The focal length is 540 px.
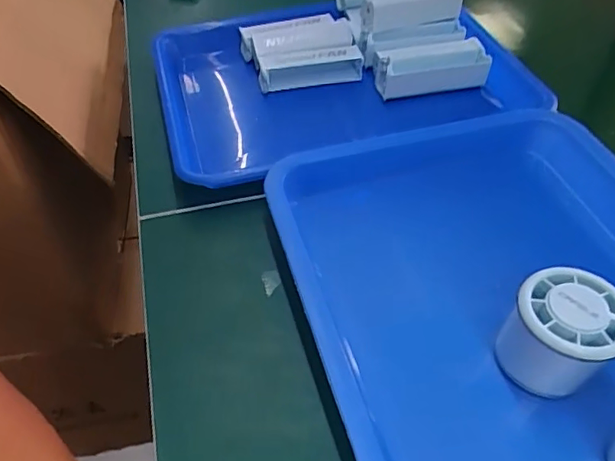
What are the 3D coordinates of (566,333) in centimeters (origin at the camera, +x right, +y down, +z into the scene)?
(13.6, 5.5, 30.1)

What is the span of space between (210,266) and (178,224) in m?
0.06

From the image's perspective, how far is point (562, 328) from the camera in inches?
11.86

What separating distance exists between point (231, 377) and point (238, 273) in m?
0.08

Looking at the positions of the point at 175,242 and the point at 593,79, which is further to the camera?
the point at 593,79

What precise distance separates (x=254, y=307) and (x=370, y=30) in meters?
0.32

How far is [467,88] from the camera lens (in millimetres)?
537

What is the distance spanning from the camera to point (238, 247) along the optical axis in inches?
16.34

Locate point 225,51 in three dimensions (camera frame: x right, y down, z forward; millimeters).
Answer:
(-93, -202, 607)

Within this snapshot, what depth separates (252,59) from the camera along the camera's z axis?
0.57m

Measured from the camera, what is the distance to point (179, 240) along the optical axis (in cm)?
42.2

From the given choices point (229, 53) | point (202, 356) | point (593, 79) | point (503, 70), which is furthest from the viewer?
point (593, 79)

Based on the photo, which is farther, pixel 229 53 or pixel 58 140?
pixel 229 53

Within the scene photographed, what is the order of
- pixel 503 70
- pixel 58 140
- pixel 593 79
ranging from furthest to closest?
pixel 593 79
pixel 503 70
pixel 58 140

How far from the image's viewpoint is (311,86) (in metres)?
0.54

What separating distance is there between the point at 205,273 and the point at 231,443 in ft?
0.41

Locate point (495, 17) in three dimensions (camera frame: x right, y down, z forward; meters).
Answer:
(0.295, -0.338, 0.893)

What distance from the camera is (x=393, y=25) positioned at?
552 mm

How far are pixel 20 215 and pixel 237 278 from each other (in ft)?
0.83

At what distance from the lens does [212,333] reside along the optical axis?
14.42 inches

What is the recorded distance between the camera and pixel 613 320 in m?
0.30

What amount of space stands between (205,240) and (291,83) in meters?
0.20

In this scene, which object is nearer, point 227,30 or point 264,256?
point 264,256
